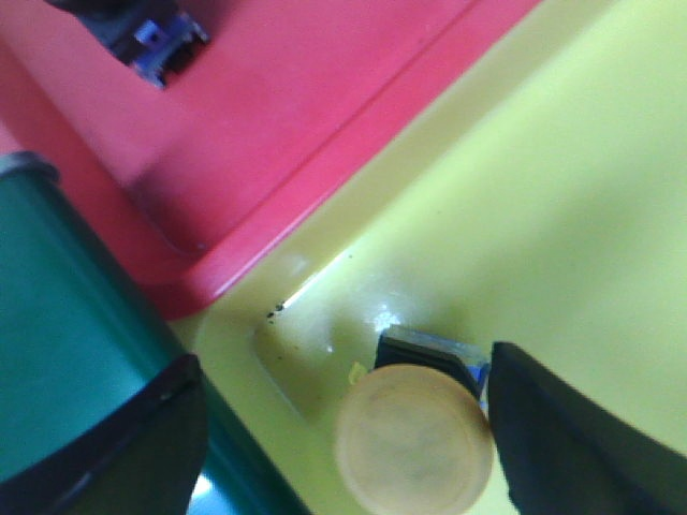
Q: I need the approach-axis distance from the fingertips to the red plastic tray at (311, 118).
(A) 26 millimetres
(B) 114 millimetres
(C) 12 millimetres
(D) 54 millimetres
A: B
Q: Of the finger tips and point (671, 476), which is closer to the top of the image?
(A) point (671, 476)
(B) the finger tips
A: B
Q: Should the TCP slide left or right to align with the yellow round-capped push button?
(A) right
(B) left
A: A
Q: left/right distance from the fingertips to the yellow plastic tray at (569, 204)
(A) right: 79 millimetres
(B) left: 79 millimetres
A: A
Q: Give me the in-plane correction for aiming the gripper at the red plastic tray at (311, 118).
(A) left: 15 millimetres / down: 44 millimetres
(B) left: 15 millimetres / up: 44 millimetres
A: B
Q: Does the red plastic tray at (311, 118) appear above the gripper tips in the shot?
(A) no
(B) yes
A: B
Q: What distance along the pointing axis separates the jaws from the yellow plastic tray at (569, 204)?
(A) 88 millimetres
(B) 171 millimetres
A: A
